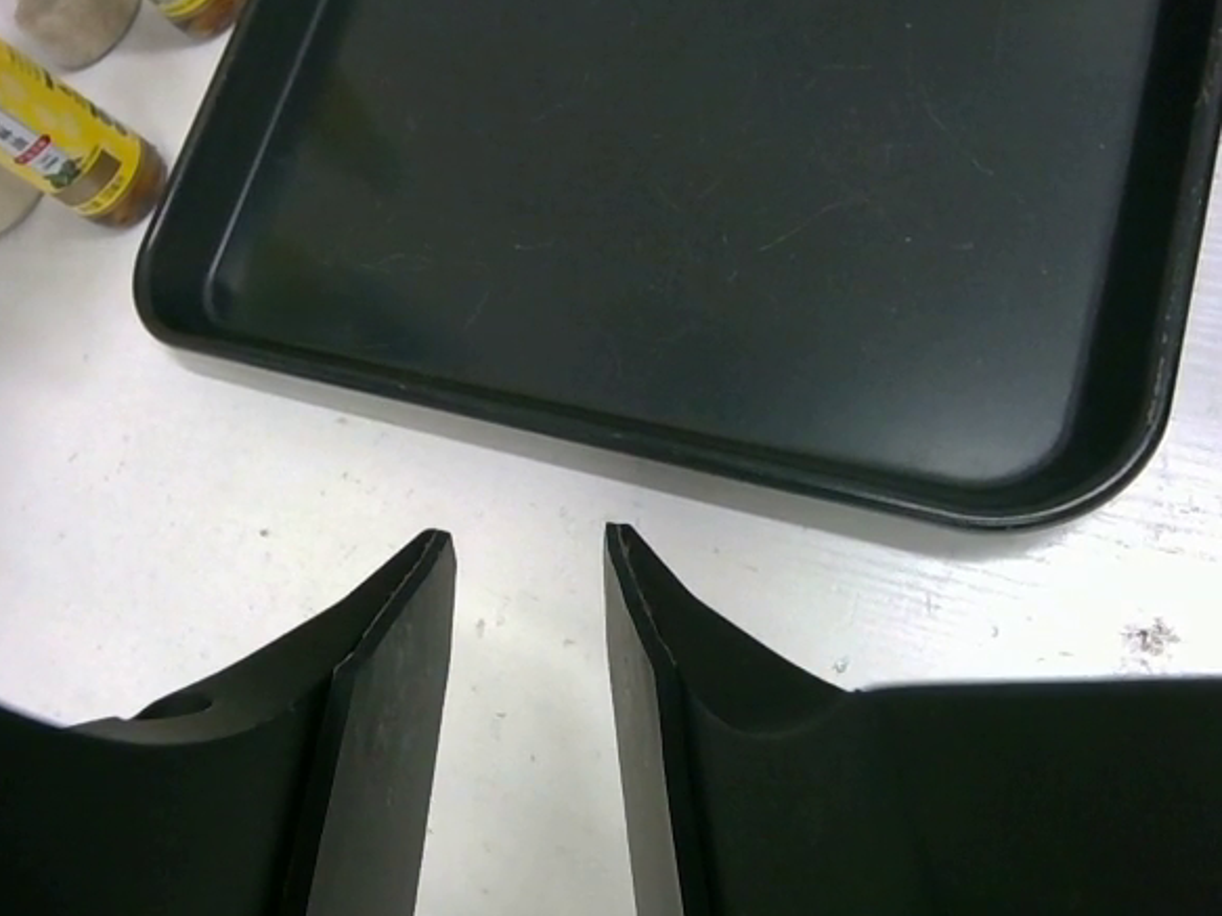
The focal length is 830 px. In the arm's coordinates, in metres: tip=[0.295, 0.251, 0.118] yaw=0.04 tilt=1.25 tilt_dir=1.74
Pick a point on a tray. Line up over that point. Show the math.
Tray: pixel (824, 212)
Where the gripper would land: (666, 617)
Gap right in the picture ≈ 0.059 m
Gap up in the picture ≈ 0.116 m
Picture right, in the arm's axes = (cos(yaw), sin(yaw)) = (cos(0.04), sin(0.04)) = (0.999, 0.040)
Picture up, in the arm's axes = (-sin(yaw), cos(yaw)) = (-0.040, 0.999)
Move = gap right × picture right + gap up × picture up = 0.059 × (0.999, 0.040) + 0.116 × (-0.040, 0.999) = (0.054, 0.118) m
New position = tip + move = (0.295, 0.251) + (0.054, 0.118) = (0.349, 0.369) m
Distance to move = √(0.054² + 0.118²) = 0.130 m
Already lined up (within 0.02 m)? 0.130 ≥ 0.02, so no
